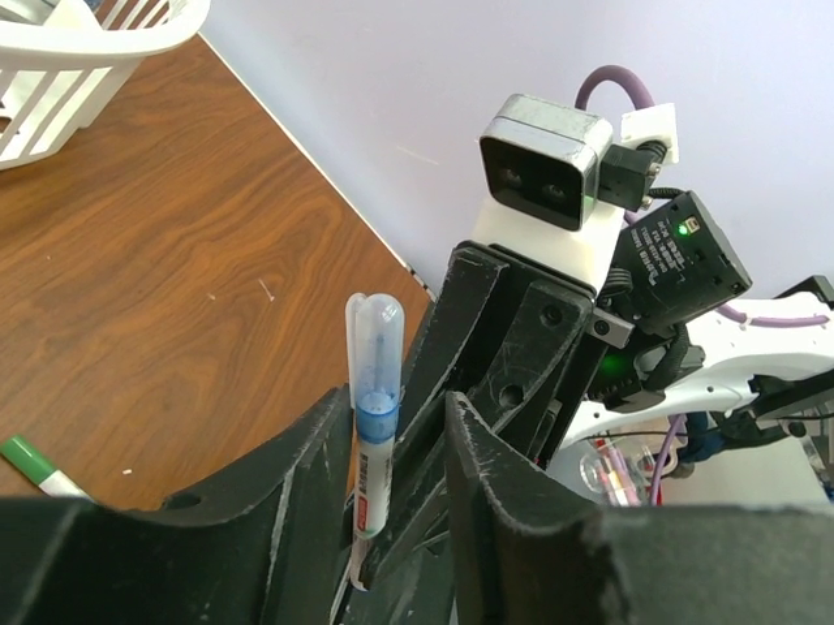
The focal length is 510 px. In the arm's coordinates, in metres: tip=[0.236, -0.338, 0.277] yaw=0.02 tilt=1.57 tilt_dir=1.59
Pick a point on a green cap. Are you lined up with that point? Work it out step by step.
Green cap: at (35, 465)
Spot straight below the gripper: (77, 579)
Error right in the image ≈ -0.047 m
Error up in the image ≈ 0.050 m
Image right, in the arm's axes = (cos(yaw), sin(yaw)) = (cos(0.02), sin(0.02)) = (1.000, 0.020)
Image up, in the arm's axes = (-sin(yaw), cos(yaw)) = (-0.020, 1.000)
Move = error right · image right + error up · image up = -0.047 · (1.000, 0.020) + 0.050 · (-0.020, 1.000) = (-0.048, 0.049) m
Goal = tip + move = (0.236, -0.338) + (-0.048, 0.049) = (0.188, -0.289) m
Distance to move = √((-0.048)² + 0.049²) = 0.069 m
Lined up (within 0.02 m)? 0.069 ≥ 0.02, so no
